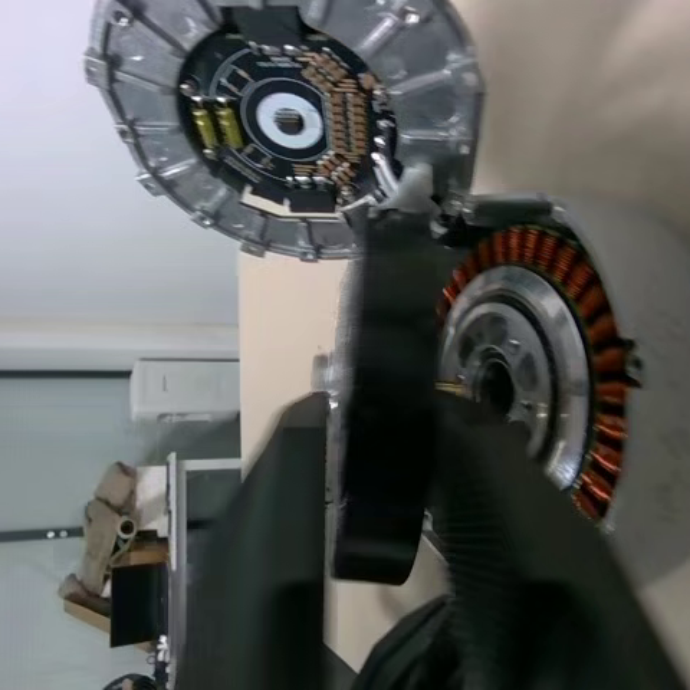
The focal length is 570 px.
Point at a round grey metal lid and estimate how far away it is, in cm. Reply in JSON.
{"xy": [268, 137], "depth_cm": 14.3}
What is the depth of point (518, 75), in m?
0.164
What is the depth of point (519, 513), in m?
0.067
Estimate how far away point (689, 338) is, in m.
0.094
